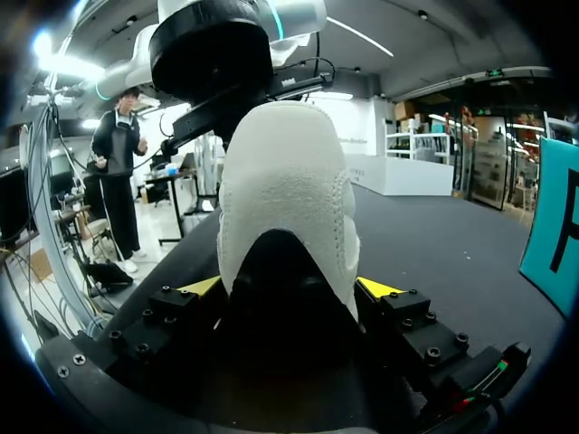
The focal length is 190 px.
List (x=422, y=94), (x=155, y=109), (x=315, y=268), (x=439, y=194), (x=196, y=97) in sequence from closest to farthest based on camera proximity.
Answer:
(x=315, y=268) → (x=196, y=97) → (x=439, y=194) → (x=422, y=94) → (x=155, y=109)

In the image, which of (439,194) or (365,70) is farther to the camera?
(365,70)

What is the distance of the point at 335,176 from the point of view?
0.07 meters

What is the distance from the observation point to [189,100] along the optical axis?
0.341 ft

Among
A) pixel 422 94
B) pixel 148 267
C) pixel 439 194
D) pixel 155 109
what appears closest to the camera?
pixel 439 194

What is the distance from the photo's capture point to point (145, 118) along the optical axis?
3716 mm

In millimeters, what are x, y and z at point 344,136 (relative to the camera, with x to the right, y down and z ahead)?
(1309, -1906, 4326)

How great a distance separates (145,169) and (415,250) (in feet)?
18.69

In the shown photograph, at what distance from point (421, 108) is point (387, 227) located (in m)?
5.37

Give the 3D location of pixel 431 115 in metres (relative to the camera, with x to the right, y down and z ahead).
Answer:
(3.421, -2.399, 3.283)

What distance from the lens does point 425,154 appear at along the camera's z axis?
2720mm

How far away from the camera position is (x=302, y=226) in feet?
0.23

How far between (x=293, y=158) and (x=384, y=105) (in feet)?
18.31

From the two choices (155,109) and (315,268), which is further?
(155,109)

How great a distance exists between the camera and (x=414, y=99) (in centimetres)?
349.1

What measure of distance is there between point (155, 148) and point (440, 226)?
5.64 meters

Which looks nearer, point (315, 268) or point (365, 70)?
point (315, 268)

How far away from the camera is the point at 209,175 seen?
205.7cm

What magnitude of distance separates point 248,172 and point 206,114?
0.272 ft

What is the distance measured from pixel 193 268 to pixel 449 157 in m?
3.75

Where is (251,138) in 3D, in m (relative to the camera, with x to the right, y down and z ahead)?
(-0.017, -0.032, 0.077)

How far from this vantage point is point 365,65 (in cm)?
340.8

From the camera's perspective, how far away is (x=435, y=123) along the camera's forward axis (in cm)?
259.0
